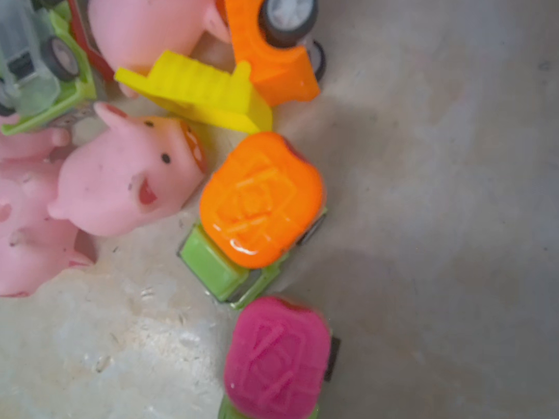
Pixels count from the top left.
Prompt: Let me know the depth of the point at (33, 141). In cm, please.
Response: Its depth is about 11.7cm.

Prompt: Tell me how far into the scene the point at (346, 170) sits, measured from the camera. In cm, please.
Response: 11.2cm, roughly.

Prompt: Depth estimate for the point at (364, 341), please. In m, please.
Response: It's roughly 0.109m from the lens.

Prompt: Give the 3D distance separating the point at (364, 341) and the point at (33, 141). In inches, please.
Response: ~5.0in

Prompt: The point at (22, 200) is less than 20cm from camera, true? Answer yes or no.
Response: Yes

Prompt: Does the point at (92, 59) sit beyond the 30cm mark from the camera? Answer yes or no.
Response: No

